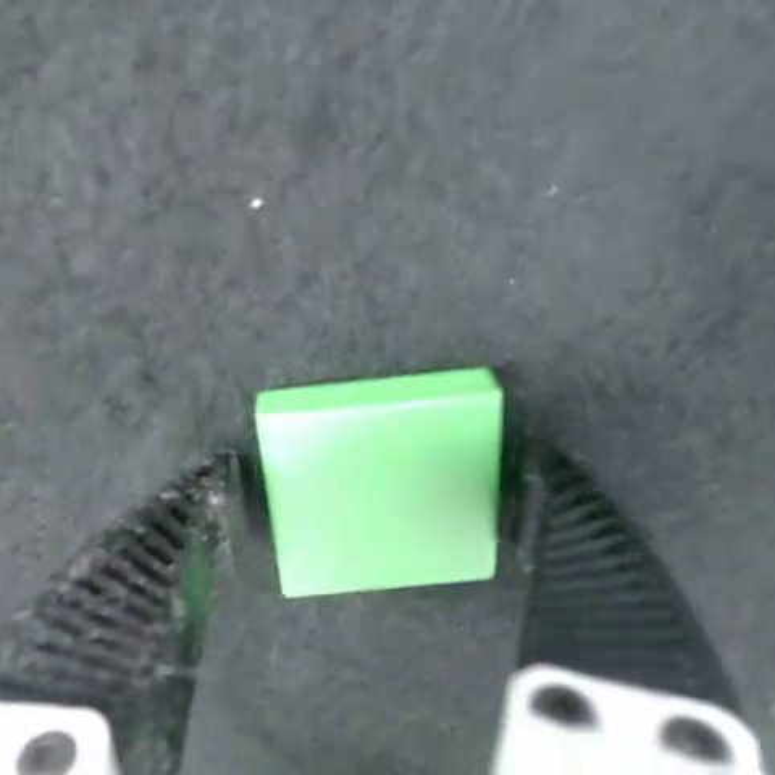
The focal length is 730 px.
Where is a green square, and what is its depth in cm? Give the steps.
Location: (381, 467)
Edge pixels: (267, 496), (498, 472)
Span in pixels = √((498 − 267)² + (496 − 472)²) = 232 px
Physical span ≈ 3.7 cm
Distance = focal length × physical span ÷ span in pixels = 730 × 3.7 ÷ 232 = 11.6 cm
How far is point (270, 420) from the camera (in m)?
0.111
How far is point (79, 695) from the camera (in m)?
0.080
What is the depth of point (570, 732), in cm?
7.2
